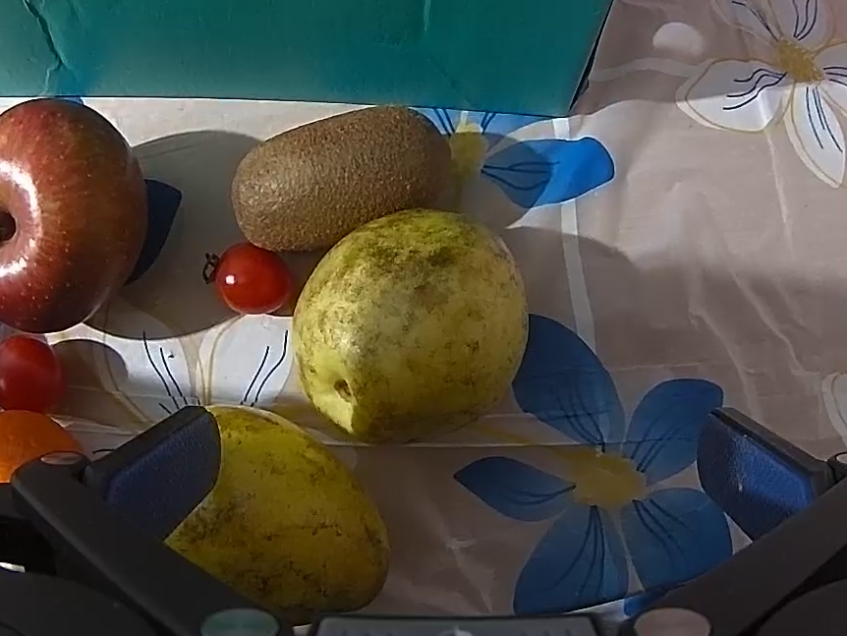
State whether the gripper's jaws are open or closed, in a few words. They are open
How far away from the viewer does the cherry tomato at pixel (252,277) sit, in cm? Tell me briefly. The distance from the camera to the cherry tomato at pixel (252,277) is 21.1 cm.
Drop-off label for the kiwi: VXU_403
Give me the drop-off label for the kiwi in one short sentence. The drop-off label for the kiwi is VXU_403.
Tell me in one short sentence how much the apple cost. I can't tell the apple's price from a photo.
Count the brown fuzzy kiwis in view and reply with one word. One
